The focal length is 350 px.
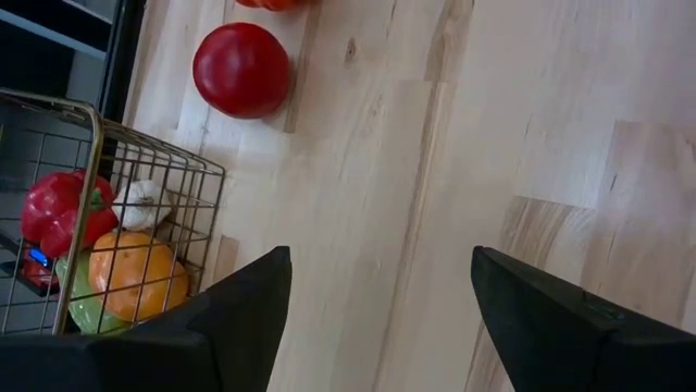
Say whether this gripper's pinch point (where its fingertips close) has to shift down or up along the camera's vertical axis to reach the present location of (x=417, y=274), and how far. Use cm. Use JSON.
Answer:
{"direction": "down", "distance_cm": 2.9}

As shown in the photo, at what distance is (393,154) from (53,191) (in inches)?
11.40

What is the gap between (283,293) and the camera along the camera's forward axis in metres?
0.096

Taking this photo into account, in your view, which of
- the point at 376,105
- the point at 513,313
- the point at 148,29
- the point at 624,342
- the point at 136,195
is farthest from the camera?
the point at 148,29

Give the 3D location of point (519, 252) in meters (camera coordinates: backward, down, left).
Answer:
(-0.200, 0.030, -0.096)

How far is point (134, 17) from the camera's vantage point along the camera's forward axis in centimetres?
38.2

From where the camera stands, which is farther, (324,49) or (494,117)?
(324,49)

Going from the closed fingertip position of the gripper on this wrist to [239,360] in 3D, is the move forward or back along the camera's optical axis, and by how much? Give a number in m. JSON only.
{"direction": "back", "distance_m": 0.041}

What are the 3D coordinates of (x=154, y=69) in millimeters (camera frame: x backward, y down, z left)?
(-368, -137, 206)

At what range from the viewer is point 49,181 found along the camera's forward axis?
0.302m

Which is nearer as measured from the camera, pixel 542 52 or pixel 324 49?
pixel 542 52

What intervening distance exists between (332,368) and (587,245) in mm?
178

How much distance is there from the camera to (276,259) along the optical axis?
0.095m

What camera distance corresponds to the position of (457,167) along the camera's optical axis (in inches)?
8.63

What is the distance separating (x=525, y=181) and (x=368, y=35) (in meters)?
0.150

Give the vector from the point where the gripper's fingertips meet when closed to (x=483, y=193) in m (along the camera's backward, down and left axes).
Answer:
(-0.102, -0.023, -0.069)

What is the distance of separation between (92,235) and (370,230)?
0.812 feet

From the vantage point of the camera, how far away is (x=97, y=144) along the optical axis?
0.624 feet

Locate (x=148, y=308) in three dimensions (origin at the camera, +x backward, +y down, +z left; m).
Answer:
(-0.280, 0.088, 0.162)

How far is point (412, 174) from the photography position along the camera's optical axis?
0.761 feet

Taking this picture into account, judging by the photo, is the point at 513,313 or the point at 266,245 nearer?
the point at 513,313

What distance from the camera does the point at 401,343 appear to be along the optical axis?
8.88 inches

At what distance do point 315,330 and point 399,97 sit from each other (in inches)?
6.89

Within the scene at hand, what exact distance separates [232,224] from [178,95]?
0.150 meters

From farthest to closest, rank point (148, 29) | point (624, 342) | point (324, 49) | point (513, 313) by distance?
point (148, 29) > point (324, 49) > point (513, 313) > point (624, 342)

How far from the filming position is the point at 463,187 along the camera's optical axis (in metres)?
0.217

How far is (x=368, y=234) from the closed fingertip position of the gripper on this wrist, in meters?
0.133
